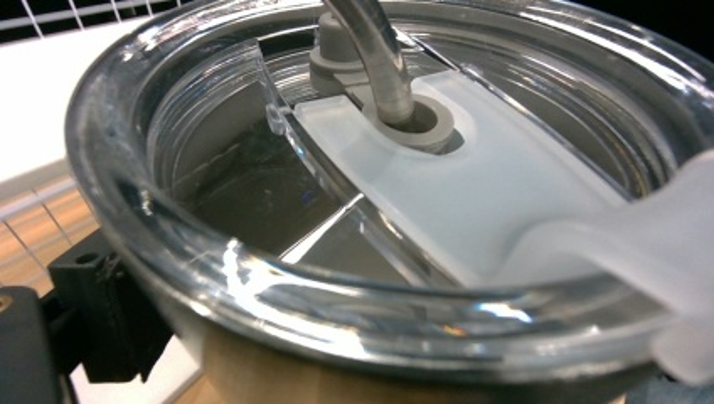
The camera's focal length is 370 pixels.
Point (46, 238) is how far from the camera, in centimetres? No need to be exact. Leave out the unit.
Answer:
36
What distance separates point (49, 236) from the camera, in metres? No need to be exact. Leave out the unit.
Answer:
0.36
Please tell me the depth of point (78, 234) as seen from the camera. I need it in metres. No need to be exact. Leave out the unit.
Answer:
0.36
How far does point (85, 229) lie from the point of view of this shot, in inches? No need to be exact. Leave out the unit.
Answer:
14
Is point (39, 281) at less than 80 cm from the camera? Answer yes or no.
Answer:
Yes
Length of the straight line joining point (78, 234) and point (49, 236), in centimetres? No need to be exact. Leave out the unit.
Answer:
3
